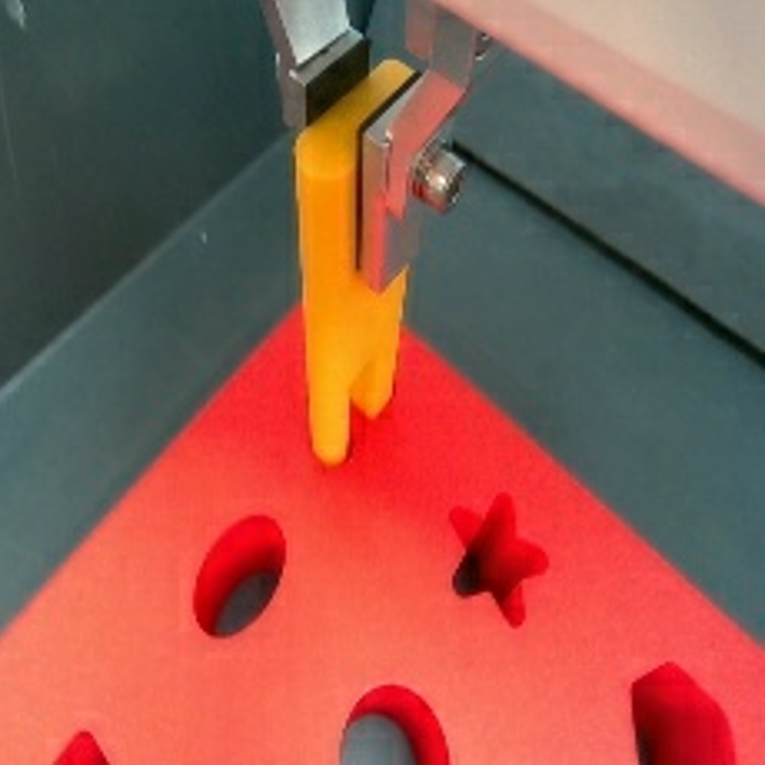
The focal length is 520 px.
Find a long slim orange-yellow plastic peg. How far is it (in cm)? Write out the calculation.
Position in the image: (354, 330)
Endpoints: (343, 457), (354, 92)
Apparent size = √((354 - 343)² + (457 - 92)²) = 365 px
Actual size ≈ 10.9 cm
Distance = focal length × actual size / apparent size = 520 × 10.9 / 365 = 15.5 cm
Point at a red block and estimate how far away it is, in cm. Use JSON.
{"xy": [367, 613], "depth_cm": 18.0}
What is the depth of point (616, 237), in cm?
32.7
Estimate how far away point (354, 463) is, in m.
0.206
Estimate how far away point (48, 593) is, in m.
0.177
